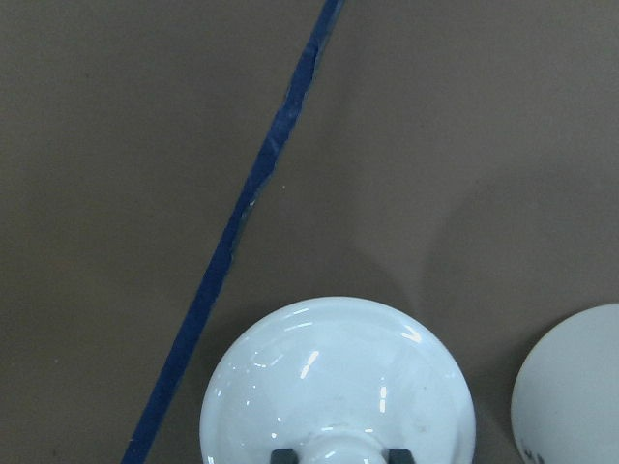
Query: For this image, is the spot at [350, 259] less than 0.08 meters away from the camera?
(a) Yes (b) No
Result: b
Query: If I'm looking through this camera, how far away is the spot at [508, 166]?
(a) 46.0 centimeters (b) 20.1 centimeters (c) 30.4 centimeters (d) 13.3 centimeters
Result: b
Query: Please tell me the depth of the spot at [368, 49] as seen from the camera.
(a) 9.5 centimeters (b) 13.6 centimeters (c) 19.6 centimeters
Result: c
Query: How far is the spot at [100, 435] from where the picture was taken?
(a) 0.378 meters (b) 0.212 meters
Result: b
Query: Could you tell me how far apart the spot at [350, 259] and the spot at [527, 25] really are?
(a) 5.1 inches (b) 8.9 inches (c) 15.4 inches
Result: a
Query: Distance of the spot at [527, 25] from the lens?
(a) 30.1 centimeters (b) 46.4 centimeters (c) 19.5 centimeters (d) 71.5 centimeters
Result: c
